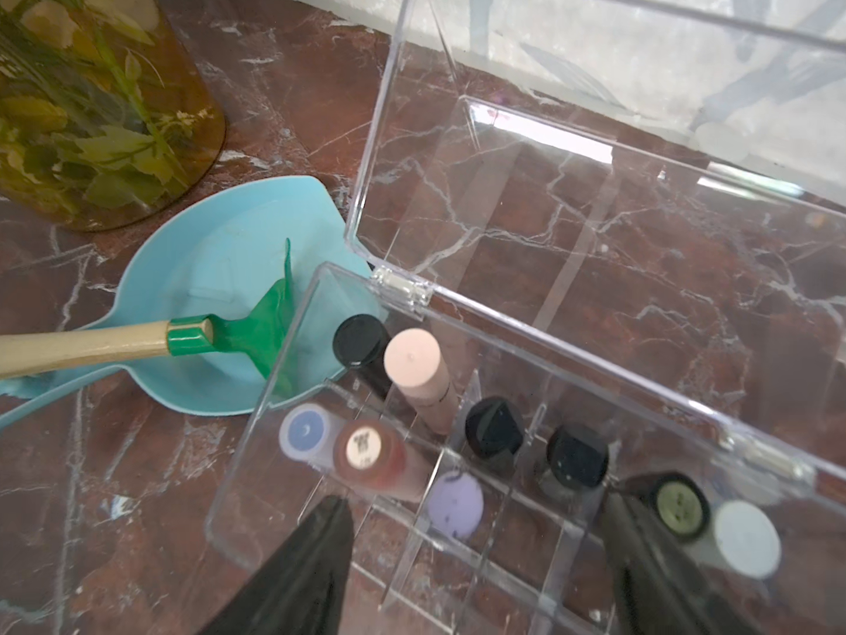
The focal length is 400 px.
[request] Which is nearer the gripper, the blue dustpan or the label seen at (362,448)?
[reply] The nearer one: the label.
